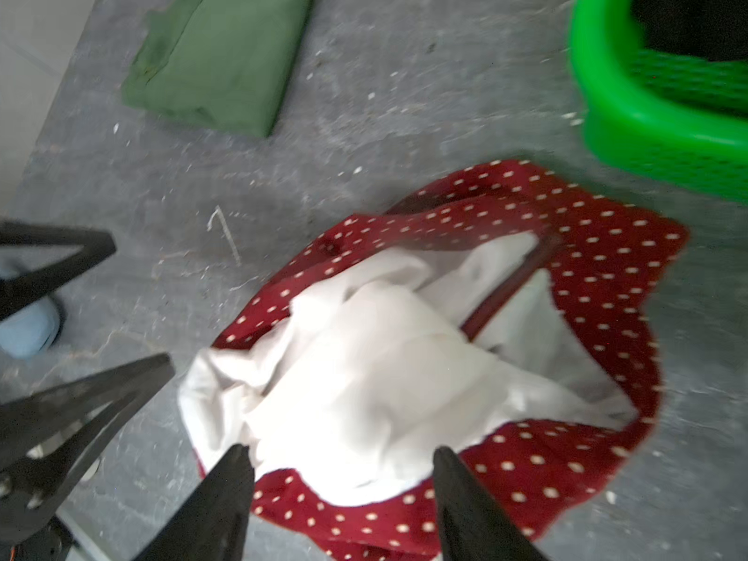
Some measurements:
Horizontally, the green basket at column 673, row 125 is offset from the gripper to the right.
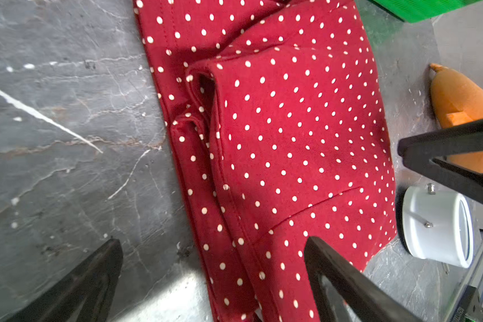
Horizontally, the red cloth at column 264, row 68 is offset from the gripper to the right.
